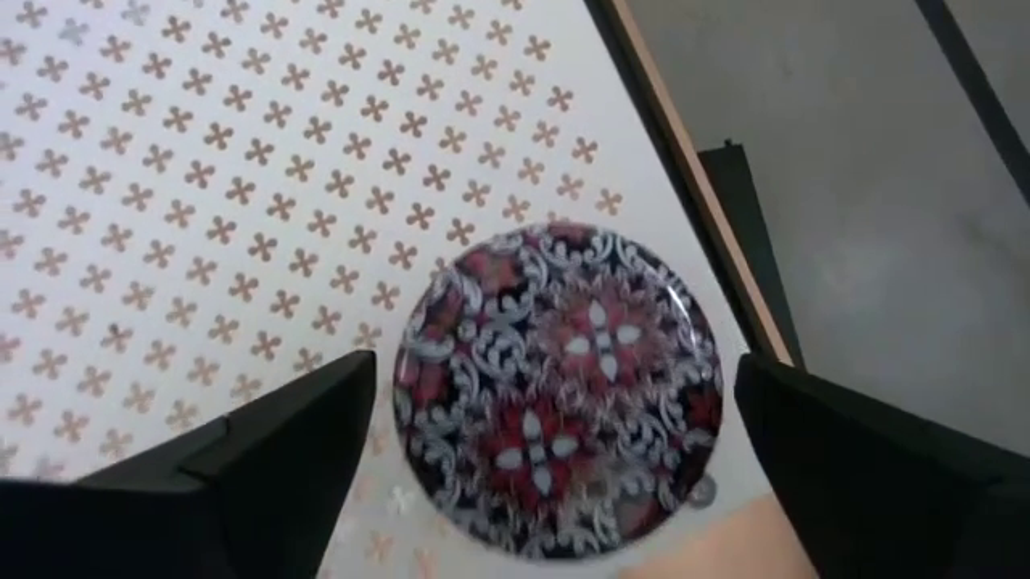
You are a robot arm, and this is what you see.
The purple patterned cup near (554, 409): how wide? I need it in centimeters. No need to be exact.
approx. 6 cm
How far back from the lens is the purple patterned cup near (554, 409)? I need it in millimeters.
approx. 93 mm
